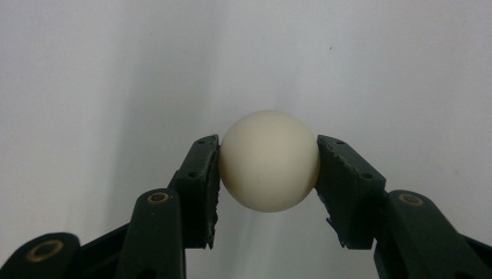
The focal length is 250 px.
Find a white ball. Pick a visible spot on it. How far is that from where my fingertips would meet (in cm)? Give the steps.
Where the fingertips would meet: pixel (267, 156), depth ≈ 11.4 cm
White ball: pixel (268, 157), depth ≈ 7.8 cm
Ahead = object depth - fingertip depth = 7.8 - 11.4 = -3.6 cm
Right of the fingertips ≈ -0.3 cm
Down from the fingertips ≈ -0.2 cm
Straight-line distance = sqrt(ahead^2 + right^2 + down^2) = sqrt((-3.6)^2 + (-0.3)^2 + (-0.2)^2) = 3.6 cm
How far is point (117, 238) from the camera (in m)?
0.06
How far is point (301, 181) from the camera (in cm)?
8.1
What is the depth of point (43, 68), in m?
0.18
